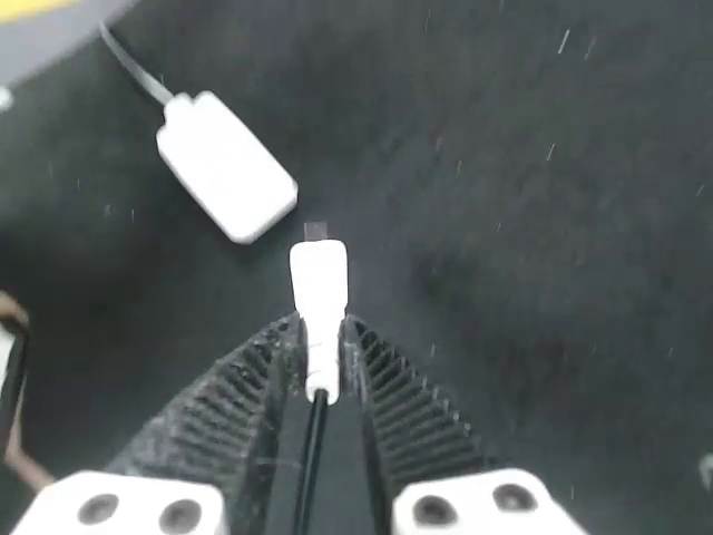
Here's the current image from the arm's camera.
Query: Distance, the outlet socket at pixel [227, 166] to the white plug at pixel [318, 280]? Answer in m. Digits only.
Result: 0.081
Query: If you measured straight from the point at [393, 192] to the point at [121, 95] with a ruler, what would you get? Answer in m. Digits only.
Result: 0.114
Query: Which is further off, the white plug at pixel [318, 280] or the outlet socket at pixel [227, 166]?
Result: outlet socket
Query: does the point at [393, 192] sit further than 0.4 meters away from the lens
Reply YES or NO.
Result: NO.
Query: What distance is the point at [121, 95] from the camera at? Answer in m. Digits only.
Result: 0.201
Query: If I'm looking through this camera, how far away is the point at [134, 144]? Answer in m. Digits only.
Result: 0.203
